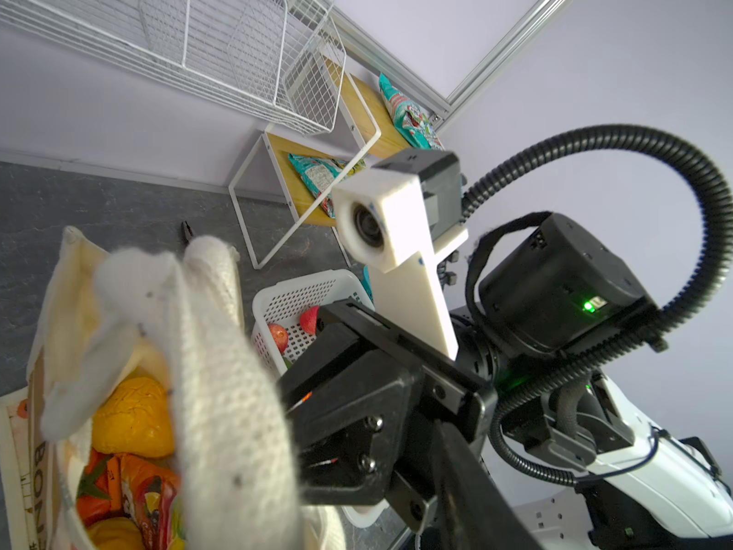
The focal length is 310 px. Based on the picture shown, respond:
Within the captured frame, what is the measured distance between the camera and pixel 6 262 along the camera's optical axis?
1.222ft

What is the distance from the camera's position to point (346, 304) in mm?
179

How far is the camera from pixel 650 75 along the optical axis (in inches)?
23.71

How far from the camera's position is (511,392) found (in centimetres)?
20.5

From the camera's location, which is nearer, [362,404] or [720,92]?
[362,404]

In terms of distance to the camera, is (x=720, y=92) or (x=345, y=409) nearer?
(x=345, y=409)

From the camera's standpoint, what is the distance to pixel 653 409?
621 mm

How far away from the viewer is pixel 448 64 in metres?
0.700

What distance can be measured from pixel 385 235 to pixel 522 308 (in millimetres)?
109

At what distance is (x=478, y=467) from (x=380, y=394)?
52mm

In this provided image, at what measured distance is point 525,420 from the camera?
0.672 feet

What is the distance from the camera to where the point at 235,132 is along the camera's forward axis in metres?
0.603

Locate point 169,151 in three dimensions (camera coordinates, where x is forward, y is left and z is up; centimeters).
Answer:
(56.8, 37.1, 21.6)

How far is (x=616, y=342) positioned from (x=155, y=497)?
387 mm

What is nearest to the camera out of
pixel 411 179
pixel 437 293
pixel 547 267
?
pixel 411 179

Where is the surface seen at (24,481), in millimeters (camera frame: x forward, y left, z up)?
(305, 346, -194)

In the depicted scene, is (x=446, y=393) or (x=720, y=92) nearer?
(x=446, y=393)

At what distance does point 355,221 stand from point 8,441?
0.447 meters

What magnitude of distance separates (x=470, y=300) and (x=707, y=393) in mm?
691

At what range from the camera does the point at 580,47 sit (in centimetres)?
66.4

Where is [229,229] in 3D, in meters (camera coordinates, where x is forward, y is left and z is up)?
(0.630, 0.284, 0.088)

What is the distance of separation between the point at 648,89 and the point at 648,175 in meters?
0.154

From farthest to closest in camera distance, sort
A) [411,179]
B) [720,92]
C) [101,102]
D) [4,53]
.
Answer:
[720,92] > [101,102] > [4,53] > [411,179]
